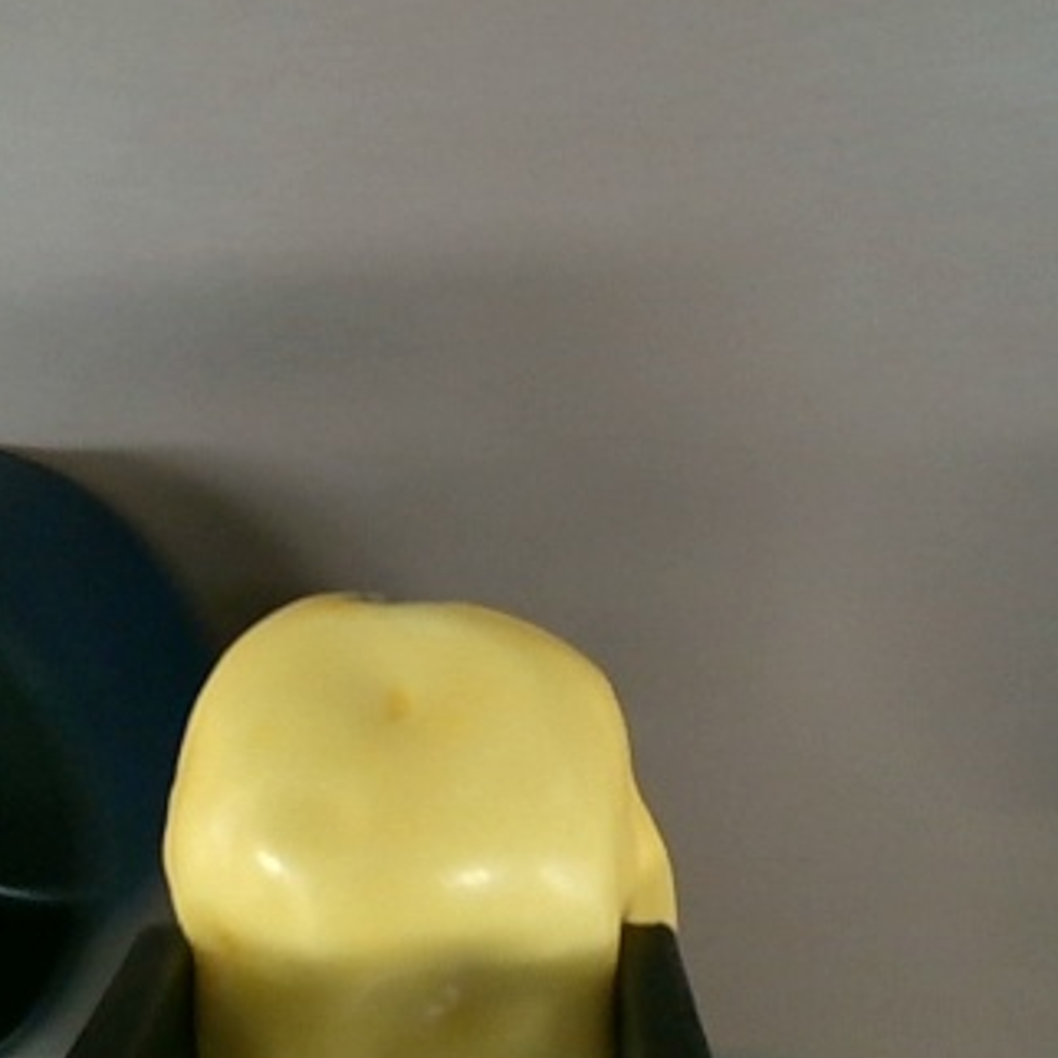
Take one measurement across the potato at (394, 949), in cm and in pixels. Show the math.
Real size ≈ 5.0 cm
Edges: (192, 949), (619, 949)
Apparent size = 619 - 192 = 427 px
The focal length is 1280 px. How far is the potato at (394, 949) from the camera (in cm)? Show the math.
Distance from the camera = focal length * real size / apparent size = 1280 * 5.0 / 427 = 15.0 cm
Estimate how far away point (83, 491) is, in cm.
37.4
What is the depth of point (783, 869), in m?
0.356
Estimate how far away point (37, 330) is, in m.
0.368
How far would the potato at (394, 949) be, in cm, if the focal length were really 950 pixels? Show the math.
Distance from the camera = focal length * real size / apparent size = 950 * 5.0 / 427 = 11.1 cm
